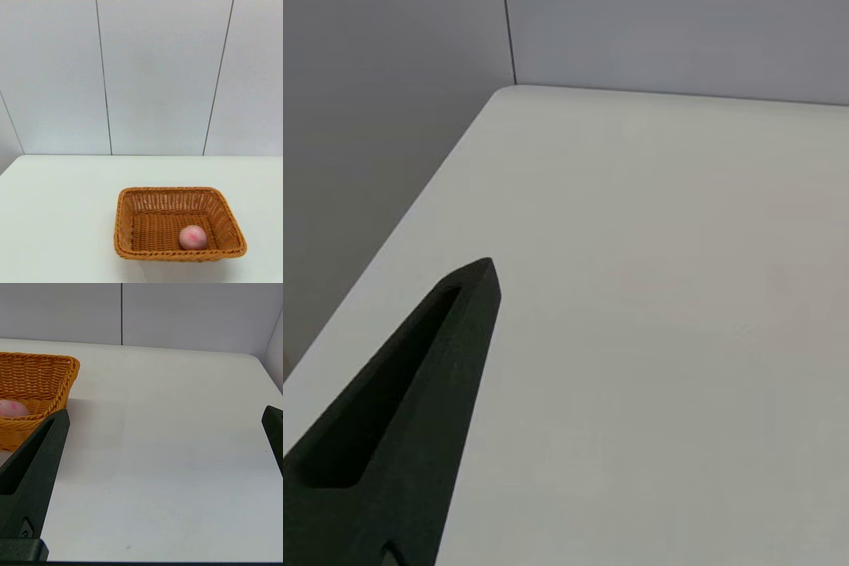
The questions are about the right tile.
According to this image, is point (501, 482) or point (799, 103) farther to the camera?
point (799, 103)

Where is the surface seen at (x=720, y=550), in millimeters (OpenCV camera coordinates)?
(73, 127, 300)

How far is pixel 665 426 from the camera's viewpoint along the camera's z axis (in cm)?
36.0

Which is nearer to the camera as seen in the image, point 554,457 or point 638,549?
point 638,549

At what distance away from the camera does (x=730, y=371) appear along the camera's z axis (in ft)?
1.272

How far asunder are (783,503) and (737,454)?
0.119ft

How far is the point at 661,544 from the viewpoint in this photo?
306mm

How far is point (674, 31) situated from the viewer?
25.62 inches

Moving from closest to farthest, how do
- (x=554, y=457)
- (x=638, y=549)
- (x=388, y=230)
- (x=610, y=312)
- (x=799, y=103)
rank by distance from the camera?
1. (x=638, y=549)
2. (x=554, y=457)
3. (x=610, y=312)
4. (x=799, y=103)
5. (x=388, y=230)

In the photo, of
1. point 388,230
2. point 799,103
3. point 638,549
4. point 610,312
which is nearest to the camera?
point 638,549

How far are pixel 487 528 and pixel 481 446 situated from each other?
0.048m

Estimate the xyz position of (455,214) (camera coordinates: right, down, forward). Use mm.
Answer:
(-79, -51, 526)

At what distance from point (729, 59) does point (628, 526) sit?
0.504m

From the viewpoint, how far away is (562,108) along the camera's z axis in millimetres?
667

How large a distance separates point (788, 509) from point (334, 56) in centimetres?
62.6

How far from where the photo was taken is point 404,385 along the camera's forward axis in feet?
0.311

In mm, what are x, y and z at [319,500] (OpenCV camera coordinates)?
(-25, 23, 75)

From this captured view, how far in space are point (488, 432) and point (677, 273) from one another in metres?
0.174

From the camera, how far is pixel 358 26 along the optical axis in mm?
700

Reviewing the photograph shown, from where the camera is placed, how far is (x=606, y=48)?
2.211ft

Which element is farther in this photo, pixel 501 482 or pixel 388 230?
pixel 388 230

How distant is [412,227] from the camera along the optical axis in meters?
0.517

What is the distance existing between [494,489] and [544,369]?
0.083 meters
